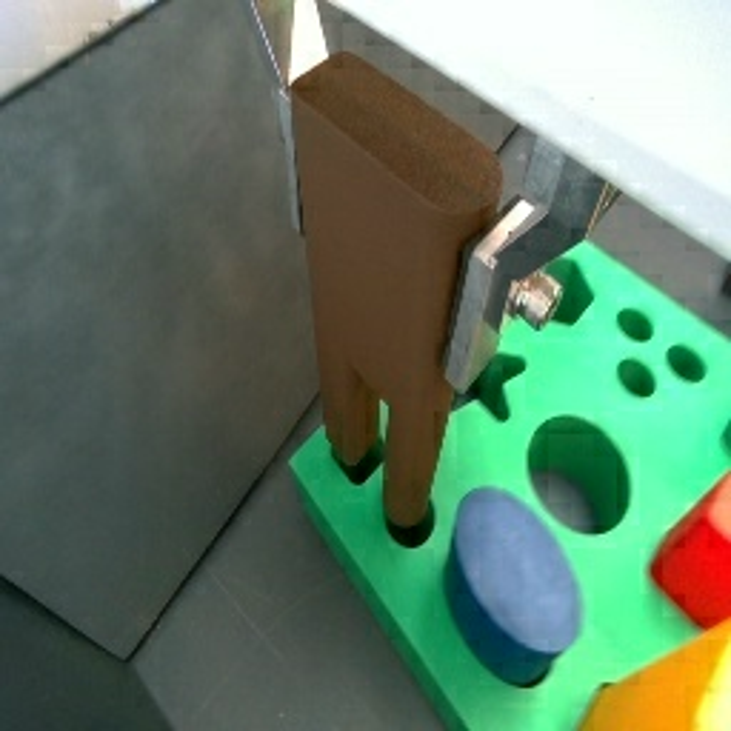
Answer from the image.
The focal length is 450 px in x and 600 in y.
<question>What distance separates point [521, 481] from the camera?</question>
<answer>9.2 inches.</answer>
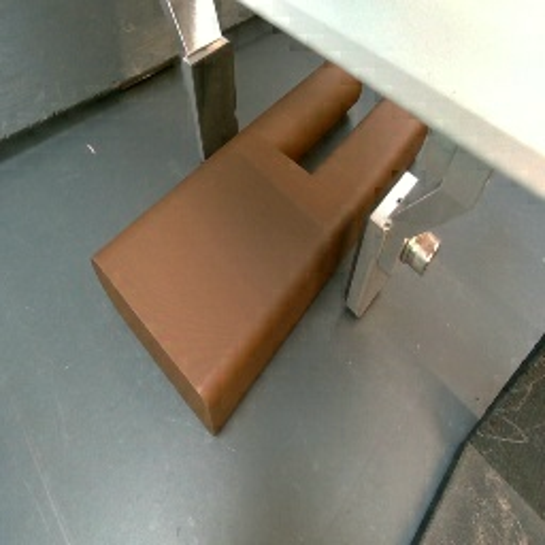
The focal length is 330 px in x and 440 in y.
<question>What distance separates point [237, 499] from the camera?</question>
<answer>3.9 inches.</answer>
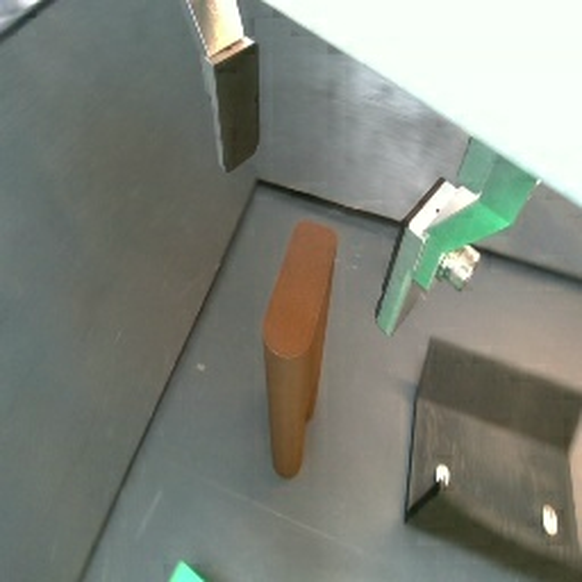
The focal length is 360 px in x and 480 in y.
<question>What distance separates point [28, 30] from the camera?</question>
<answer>10.4 inches.</answer>
